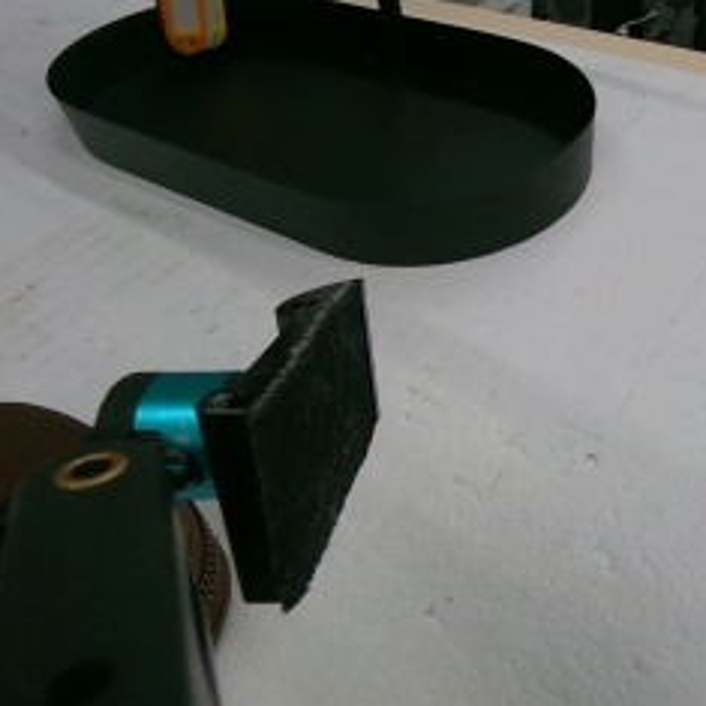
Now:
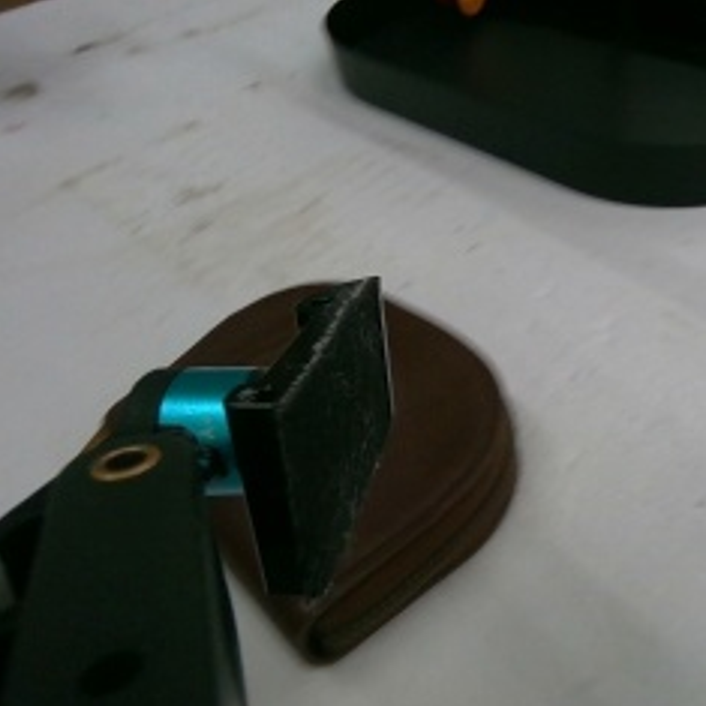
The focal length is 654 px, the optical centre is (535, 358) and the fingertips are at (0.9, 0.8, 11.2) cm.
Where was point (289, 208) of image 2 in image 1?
out of view
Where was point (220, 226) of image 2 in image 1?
out of view
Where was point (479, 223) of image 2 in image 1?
[220, 300]
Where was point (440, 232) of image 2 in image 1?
[175, 314]
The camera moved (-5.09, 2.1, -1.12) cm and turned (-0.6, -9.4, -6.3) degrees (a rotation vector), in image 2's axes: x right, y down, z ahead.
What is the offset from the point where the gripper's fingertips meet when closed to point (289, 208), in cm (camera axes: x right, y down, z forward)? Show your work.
In image 1: out of view, so can't triangulate
Estimated depth: about 29.2 cm
Right of the camera = (x - centre x) * depth / focal length = (289 - 535) * 29.2 / 654 = -11.0 cm
Down from the camera = (y - centre y) * depth / focal length = (208 - 358) * 29.2 / 654 = -6.7 cm
Offset = (right, down, depth) - fingertips = (-11.0, -6.7, 29.2) - (0.9, 0.8, 11.2) = (-11.9, -7.5, 18.0) cm
Between the fingers? no
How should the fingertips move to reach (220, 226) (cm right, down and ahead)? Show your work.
In image 1: out of view, so can't triangulate
Estimated depth: about 28.6 cm
Right of the camera = (x - centre x) * depth / focal length = (220 - 535) * 28.6 / 654 = -13.8 cm
Down from the camera = (y - centre y) * depth / focal length = (226 - 358) * 28.6 / 654 = -5.8 cm
Offset = (right, down, depth) - fingertips = (-13.8, -5.8, 28.6) - (0.9, 0.8, 11.2) = (-14.7, -6.6, 17.4) cm
Between the fingers? no
